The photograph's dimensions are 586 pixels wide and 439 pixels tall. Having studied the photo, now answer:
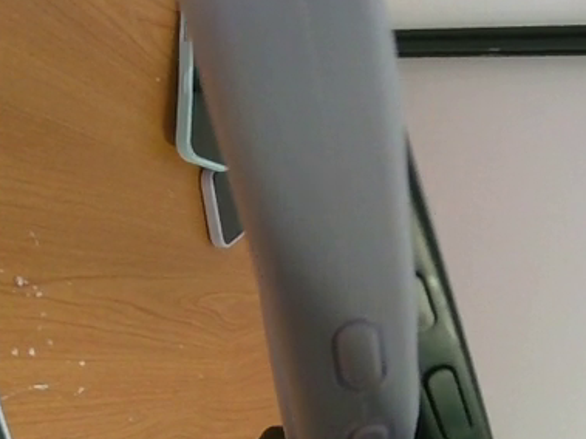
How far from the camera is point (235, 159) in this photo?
0.06 metres

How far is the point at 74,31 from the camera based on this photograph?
1.222ft

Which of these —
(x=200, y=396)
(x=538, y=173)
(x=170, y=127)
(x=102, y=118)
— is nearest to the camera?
(x=102, y=118)

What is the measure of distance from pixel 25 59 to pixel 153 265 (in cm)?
17.6

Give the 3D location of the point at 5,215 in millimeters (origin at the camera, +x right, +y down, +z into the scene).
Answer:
(-156, -2, 334)

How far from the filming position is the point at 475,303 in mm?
769

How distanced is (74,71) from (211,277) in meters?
0.22

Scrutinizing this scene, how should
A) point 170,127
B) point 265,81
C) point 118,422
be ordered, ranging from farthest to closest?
point 170,127
point 118,422
point 265,81

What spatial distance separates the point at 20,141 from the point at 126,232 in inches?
4.23

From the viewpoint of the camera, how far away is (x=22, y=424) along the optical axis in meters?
0.35

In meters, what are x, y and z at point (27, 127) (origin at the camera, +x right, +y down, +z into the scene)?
(-0.148, -0.051, 0.344)

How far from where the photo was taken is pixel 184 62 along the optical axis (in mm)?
459

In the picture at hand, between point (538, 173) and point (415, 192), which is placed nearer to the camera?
point (415, 192)

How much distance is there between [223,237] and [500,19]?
487 millimetres

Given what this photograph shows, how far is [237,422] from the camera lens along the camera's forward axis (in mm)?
607

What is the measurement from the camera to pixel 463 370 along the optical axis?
6.3 cm

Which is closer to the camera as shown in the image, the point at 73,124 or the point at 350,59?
the point at 350,59

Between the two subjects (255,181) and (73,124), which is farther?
(73,124)

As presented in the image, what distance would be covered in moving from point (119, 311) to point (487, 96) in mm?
589

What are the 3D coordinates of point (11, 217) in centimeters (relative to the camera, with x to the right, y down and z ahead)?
(-15.4, -0.1, 33.8)

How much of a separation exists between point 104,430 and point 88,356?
59 mm

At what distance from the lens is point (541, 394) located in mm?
721

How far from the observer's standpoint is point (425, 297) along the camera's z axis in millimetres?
60
